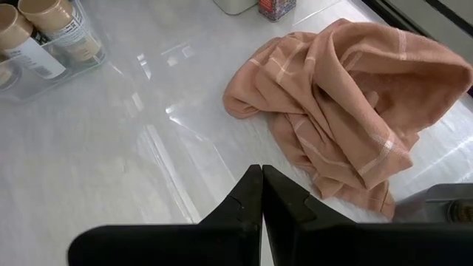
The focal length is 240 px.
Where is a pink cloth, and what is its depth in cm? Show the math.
Location: (347, 103)
Opposite edges: (299, 168), (385, 25)
Size in the image = √((385 − 299)² + (168 − 25)²) = 167 px
Actual size ≈ 19.4 cm
Depth = focal length × actual size ÷ size in the image = 240 × 19.4 ÷ 167 = 27.9 cm
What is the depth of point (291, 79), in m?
0.327
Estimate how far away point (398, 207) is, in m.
0.297
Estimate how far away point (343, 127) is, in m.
0.278
